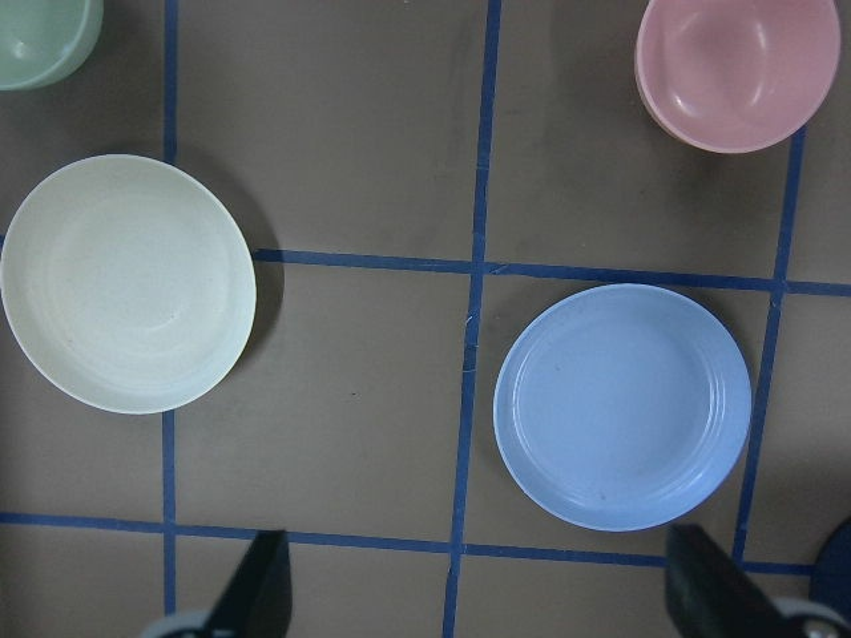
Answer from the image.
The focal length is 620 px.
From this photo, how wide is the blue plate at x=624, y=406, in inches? approx. 7.9in
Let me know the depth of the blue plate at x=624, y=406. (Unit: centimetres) approx. 50.1cm
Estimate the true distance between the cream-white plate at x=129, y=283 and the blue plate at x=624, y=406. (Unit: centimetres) approx. 40.7cm
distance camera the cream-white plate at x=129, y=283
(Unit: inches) approx. 19.2in
